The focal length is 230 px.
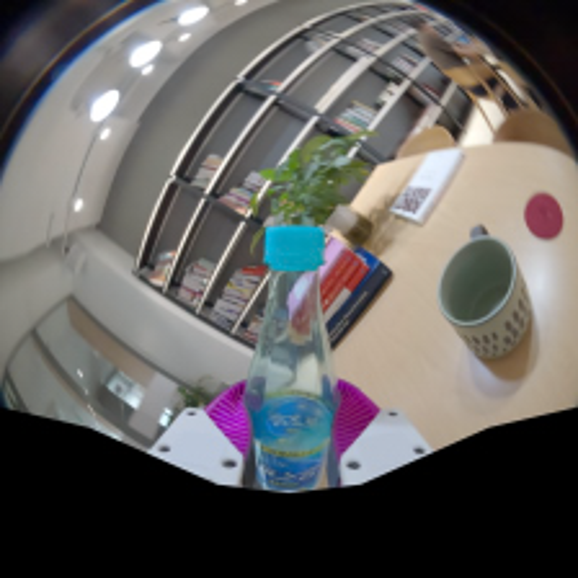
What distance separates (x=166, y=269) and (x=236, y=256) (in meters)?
0.74

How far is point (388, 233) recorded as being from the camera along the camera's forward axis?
53.4cm

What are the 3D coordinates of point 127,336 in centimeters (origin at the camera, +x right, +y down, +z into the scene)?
(-199.0, 59.5, 218.1)

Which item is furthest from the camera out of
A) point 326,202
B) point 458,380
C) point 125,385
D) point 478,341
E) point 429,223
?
point 125,385

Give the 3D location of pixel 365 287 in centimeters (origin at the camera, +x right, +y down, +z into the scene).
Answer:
(15.0, -0.1, 43.5)

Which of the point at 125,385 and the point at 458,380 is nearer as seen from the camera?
the point at 458,380

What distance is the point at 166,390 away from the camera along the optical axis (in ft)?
7.15

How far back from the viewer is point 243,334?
2.36 metres

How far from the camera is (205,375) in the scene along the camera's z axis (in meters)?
2.35

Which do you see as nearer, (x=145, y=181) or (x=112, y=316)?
(x=145, y=181)

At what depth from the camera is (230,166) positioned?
1.75 meters

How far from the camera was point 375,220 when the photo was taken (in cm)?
65.0

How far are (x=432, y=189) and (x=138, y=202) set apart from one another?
8.745 feet

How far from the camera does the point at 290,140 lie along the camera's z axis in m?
1.74

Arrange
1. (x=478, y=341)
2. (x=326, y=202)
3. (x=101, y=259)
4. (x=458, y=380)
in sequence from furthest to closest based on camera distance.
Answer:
(x=101, y=259), (x=326, y=202), (x=458, y=380), (x=478, y=341)

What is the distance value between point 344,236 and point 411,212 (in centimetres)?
25.3

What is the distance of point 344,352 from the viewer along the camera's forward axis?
0.44m

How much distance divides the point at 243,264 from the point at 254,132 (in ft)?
4.22

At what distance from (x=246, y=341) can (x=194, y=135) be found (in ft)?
6.74

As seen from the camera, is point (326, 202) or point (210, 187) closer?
point (326, 202)

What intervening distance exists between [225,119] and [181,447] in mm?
2378

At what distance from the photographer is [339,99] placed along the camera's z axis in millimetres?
1532

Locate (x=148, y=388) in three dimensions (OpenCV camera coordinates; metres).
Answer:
(-1.650, 1.166, 2.040)
